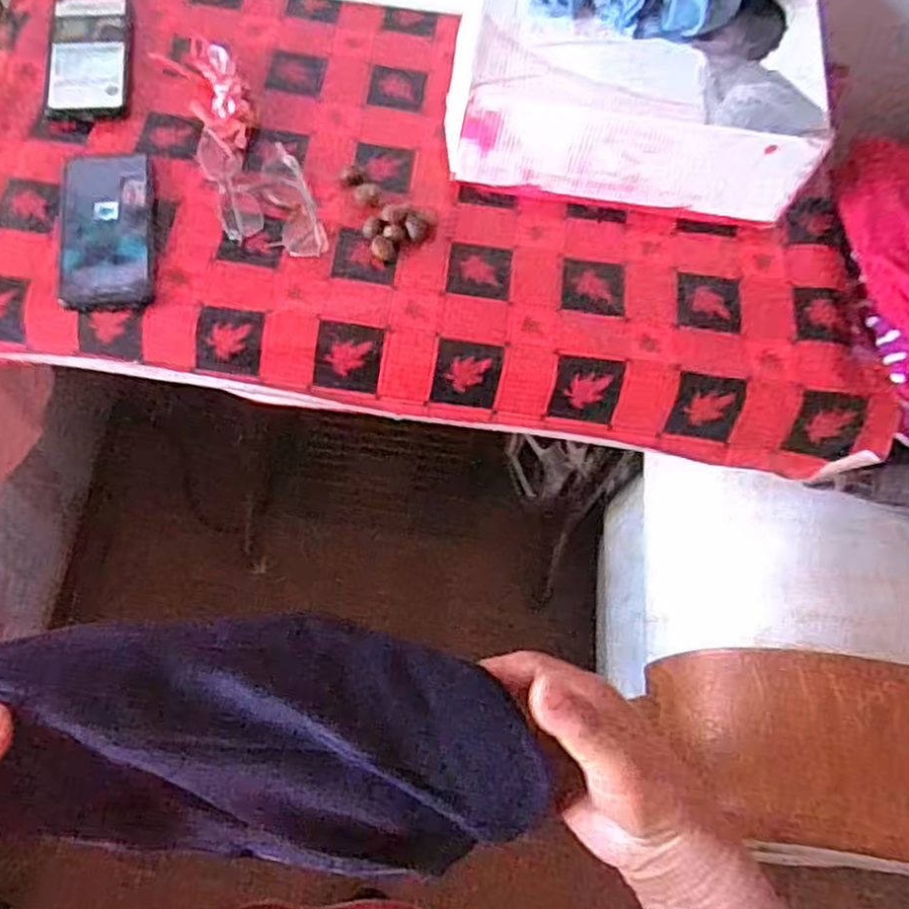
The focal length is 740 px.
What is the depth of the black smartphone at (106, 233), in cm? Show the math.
Opposite edges: (106, 156), (106, 311)
Actual size across the line of sight ≈ 13.4 cm
Size in pixels = 311 − 156 = 155 px
Depth = focal length × actual size ÷ size in pixels = 740 × 13.4 ÷ 155 = 64.0 cm
